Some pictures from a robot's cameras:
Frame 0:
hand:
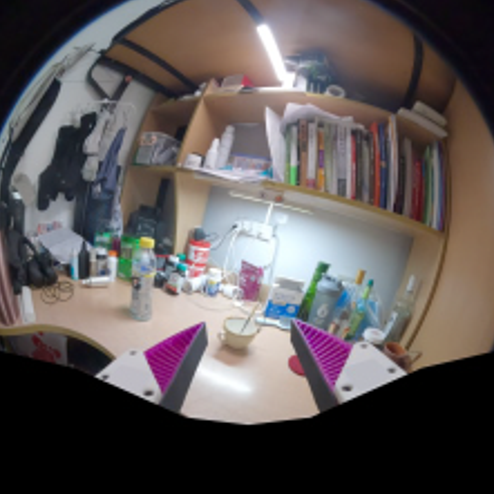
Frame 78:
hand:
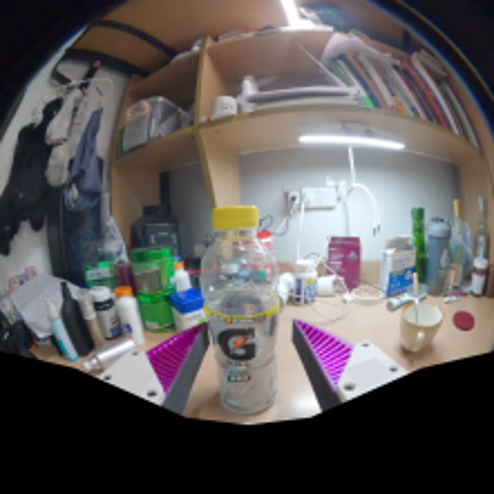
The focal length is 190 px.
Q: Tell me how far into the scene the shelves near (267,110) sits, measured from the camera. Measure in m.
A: 0.356 m
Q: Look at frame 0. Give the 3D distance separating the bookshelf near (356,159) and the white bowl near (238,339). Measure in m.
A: 0.641 m
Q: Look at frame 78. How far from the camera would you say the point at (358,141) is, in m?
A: 0.384 m
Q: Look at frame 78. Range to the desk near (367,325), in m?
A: 0.331 m
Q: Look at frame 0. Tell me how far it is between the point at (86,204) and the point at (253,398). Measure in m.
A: 0.981 m
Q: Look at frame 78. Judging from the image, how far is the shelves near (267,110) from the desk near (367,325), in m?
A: 0.516 m
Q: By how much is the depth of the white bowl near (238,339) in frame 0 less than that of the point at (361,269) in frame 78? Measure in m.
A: 0.109 m
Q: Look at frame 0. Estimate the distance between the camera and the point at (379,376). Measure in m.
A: 0.054 m
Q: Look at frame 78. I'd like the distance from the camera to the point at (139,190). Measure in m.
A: 0.671 m
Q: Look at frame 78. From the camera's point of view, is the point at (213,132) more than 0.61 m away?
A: Nope
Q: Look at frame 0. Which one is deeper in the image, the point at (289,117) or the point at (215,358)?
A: The point at (289,117)
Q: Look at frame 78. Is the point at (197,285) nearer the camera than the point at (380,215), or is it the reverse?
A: The point at (197,285)
